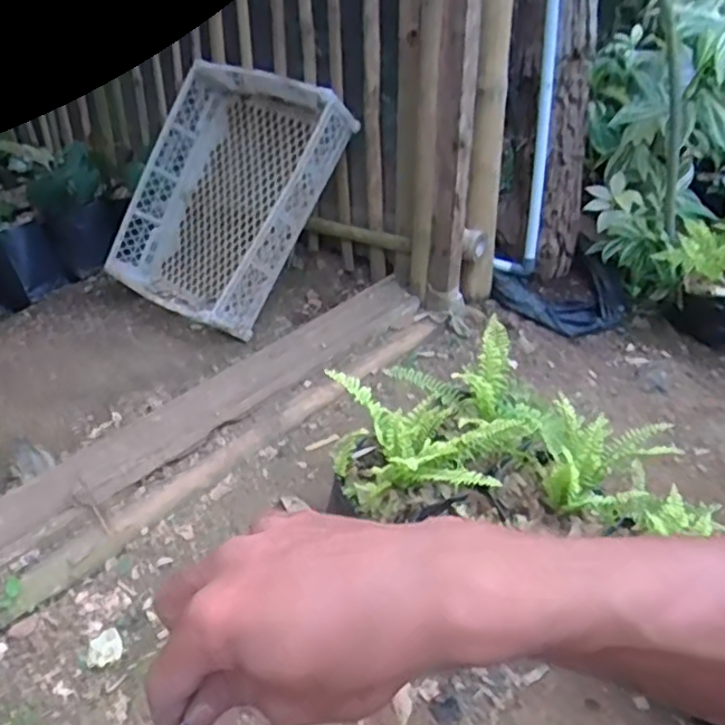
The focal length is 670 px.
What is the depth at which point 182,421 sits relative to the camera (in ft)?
3.56

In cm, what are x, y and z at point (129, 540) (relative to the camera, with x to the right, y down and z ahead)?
(-32.9, 25.0, 94.3)

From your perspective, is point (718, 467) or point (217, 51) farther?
point (217, 51)

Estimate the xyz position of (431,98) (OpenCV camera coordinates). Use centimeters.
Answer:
(13.0, -49.5, 126.2)

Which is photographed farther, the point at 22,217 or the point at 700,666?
the point at 22,217

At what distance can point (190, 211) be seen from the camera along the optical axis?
5.212 feet

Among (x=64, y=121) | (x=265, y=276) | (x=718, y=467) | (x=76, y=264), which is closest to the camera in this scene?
(x=718, y=467)

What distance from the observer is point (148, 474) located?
3.298 feet

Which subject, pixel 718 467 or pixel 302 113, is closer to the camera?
pixel 718 467

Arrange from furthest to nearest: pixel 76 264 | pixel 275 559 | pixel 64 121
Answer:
pixel 64 121 → pixel 76 264 → pixel 275 559

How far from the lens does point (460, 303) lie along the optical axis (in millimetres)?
1450

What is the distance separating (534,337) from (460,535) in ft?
3.92

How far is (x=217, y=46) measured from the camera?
62.60 inches

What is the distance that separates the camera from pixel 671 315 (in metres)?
1.46

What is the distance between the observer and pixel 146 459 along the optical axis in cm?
101.7

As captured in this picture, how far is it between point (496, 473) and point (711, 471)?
1.407 feet

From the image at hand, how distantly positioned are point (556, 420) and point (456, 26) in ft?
2.49

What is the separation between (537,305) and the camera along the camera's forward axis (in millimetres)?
1467

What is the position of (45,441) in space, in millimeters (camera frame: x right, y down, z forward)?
(-527, 132, 1112)

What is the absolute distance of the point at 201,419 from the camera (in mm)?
1098

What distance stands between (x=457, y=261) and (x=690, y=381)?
509 millimetres

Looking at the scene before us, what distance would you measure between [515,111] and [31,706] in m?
1.41

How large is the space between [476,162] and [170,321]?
72.4 cm
